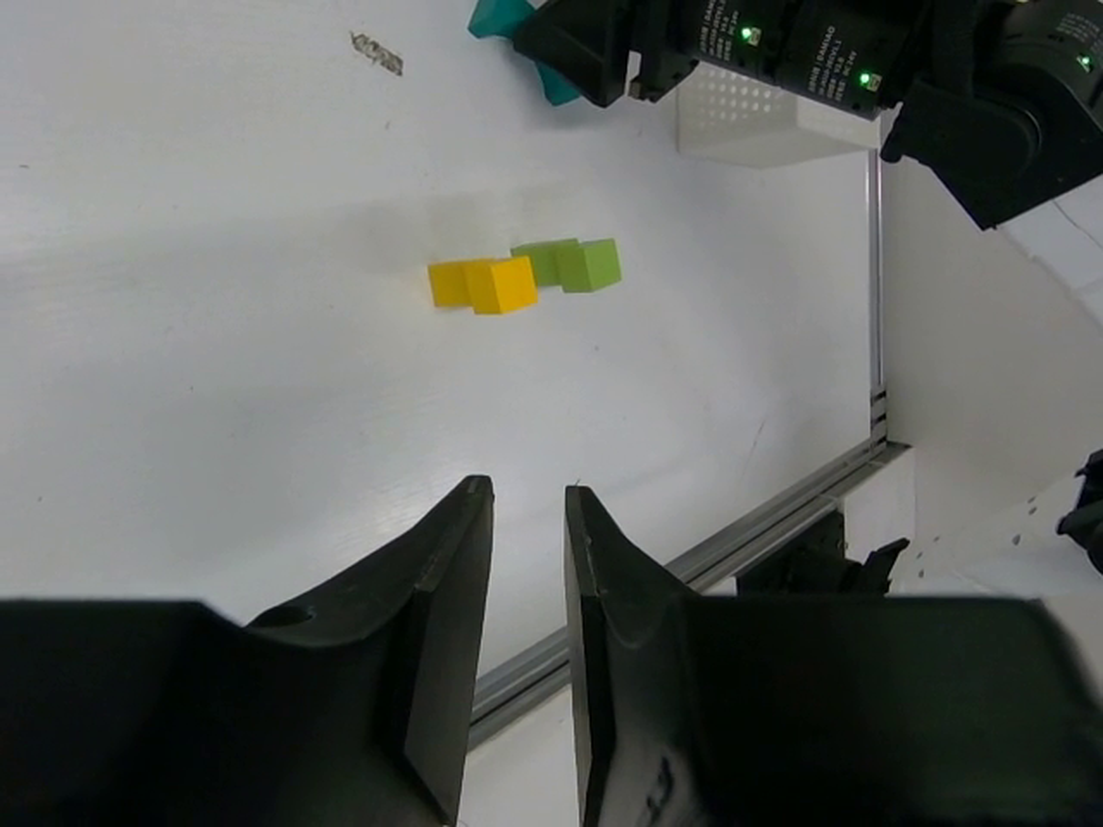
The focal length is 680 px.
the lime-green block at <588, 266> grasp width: 0.033 metres
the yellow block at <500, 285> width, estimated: 0.035 metres
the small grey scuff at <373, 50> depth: 0.357 metres
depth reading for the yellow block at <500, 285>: 0.339 metres
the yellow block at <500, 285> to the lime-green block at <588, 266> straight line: 0.060 metres
